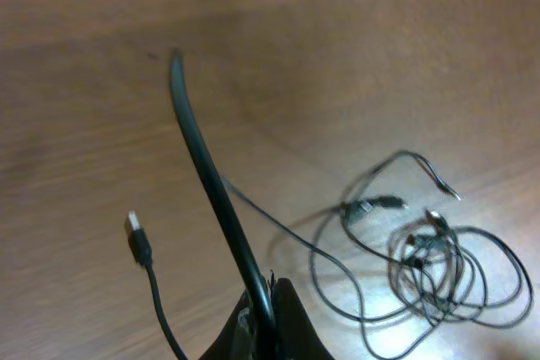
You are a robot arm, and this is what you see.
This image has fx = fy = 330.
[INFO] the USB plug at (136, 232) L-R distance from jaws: Left 119 mm
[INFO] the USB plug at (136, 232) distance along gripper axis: 156 mm
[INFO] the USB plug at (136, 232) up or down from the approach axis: Down
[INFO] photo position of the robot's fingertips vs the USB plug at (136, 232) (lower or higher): Lower
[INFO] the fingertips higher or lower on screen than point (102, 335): Higher
